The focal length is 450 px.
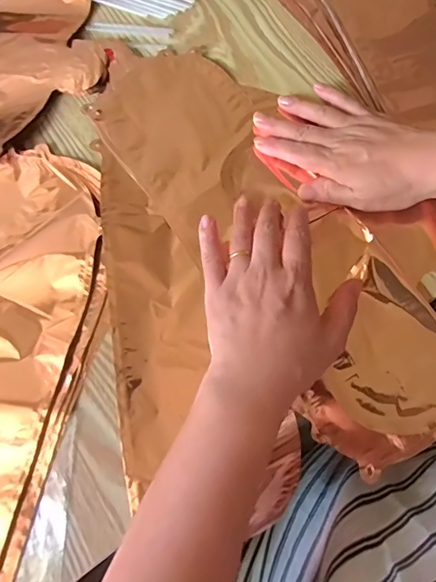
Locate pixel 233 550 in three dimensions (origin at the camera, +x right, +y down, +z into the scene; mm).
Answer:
(13, 139, 288)

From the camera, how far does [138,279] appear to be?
375mm

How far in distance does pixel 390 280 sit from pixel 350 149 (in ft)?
0.36

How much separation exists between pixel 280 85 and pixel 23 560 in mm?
401

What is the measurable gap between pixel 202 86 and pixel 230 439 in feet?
0.99

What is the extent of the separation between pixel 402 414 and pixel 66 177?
330mm

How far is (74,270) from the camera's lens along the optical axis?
381 mm

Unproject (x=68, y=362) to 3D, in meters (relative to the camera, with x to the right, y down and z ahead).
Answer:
(-0.104, 0.046, 0.374)

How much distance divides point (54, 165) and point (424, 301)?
12.98 inches

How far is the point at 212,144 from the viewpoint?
39.5 cm

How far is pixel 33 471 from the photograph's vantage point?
1.192 feet

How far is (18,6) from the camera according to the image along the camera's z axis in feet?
1.48

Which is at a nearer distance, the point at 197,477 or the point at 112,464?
the point at 197,477

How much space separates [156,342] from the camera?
36.7cm

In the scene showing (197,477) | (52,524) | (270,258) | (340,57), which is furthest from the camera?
(340,57)

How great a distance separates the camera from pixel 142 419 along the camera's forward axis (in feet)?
1.18

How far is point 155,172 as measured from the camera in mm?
398

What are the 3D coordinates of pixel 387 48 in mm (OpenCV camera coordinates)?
(164, -237, 386)

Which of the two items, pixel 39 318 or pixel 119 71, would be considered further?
pixel 119 71

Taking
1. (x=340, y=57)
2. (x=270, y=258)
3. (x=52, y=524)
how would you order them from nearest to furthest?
(x=270, y=258) < (x=52, y=524) < (x=340, y=57)

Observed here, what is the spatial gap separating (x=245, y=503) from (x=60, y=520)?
137mm

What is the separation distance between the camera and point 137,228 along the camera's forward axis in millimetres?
382
